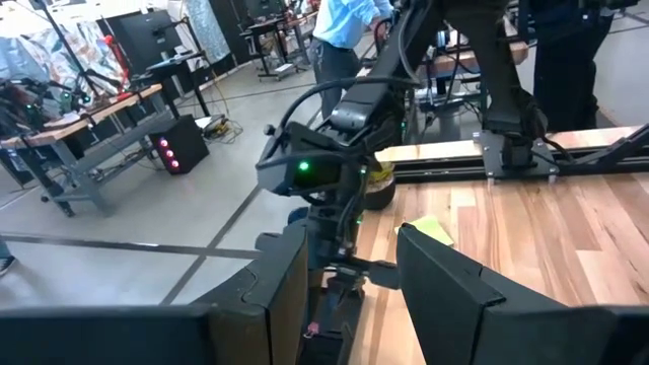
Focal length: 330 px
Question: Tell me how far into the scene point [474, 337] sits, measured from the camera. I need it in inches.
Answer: Roughly 2.4in.

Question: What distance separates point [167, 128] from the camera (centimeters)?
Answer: The depth is 327.4cm.

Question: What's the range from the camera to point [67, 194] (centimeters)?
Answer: 328.9cm or so.

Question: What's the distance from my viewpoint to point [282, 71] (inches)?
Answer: It's 231.9in away.

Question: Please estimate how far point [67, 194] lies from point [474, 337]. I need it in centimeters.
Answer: ~417.8cm

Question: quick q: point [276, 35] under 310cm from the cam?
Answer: nope

